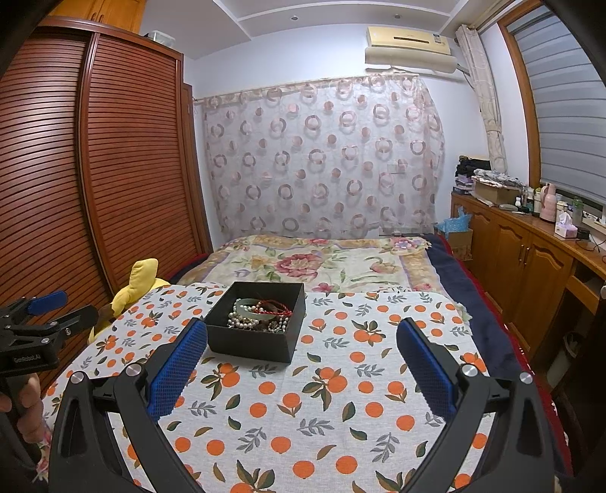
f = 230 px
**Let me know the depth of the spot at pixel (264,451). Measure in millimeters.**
178

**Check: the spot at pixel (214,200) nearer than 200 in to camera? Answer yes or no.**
Yes.

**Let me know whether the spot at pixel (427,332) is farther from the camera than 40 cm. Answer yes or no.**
No.

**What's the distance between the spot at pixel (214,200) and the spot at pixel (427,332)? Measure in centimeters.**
241.6

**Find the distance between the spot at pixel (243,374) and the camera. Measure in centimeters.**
28.3

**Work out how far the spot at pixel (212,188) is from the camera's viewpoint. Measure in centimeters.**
228.0

